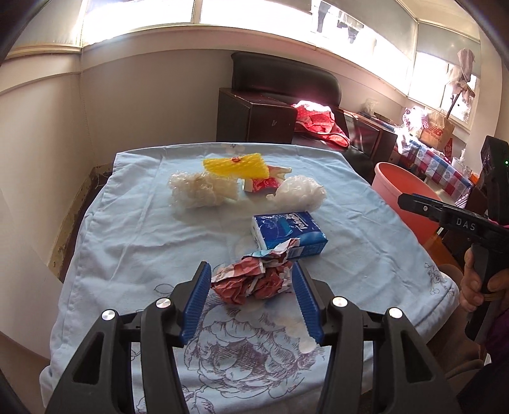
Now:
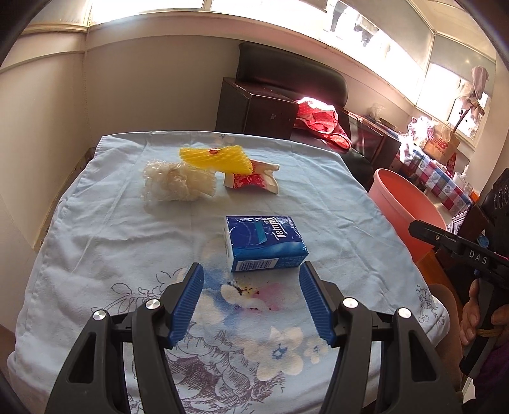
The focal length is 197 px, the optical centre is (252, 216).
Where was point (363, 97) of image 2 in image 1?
[356, 94]
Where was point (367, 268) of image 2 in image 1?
[378, 251]
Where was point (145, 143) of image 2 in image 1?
[161, 157]
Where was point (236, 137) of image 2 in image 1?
[245, 146]
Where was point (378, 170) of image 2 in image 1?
[378, 164]
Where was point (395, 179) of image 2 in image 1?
[395, 170]
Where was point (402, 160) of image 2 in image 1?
[400, 151]
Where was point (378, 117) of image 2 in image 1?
[373, 112]
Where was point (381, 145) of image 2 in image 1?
[378, 139]
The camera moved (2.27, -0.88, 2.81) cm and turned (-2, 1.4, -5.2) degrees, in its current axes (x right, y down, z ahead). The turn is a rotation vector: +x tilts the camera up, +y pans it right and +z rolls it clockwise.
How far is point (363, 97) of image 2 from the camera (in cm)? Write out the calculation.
Match in image 1: (356, 94)
Lens distortion: too large to triangulate
Depth by eye ~ 138.0 cm
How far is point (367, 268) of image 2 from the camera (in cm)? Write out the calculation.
Match in image 1: (378, 251)
Lens distortion: too large to triangulate
Depth by eye ~ 21.1 cm
